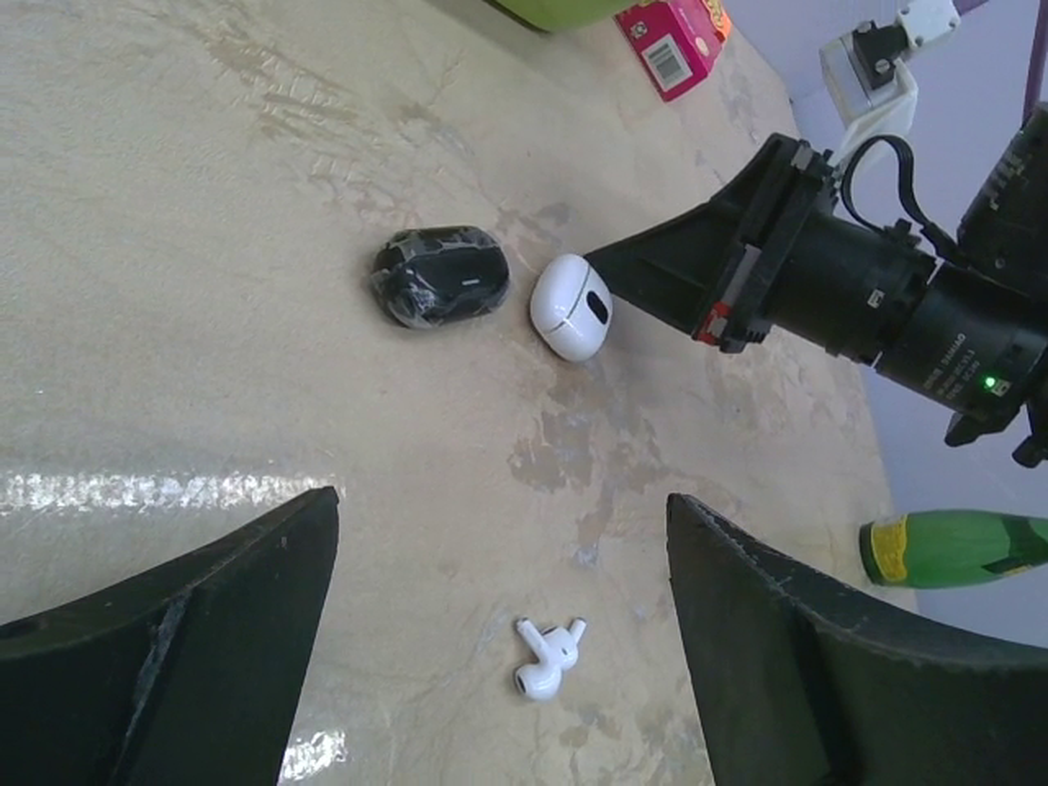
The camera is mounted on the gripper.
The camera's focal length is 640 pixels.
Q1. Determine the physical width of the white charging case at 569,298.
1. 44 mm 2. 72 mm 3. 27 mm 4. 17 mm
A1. 1. 44 mm

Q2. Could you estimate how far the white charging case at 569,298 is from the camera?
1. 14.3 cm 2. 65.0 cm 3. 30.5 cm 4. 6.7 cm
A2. 3. 30.5 cm

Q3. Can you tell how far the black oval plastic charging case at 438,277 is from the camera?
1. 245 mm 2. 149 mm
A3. 1. 245 mm

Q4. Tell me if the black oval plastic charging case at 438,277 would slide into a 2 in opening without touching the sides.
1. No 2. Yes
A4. 2. Yes

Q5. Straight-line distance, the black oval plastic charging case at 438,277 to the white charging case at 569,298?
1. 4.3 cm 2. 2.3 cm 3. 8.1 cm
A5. 3. 8.1 cm

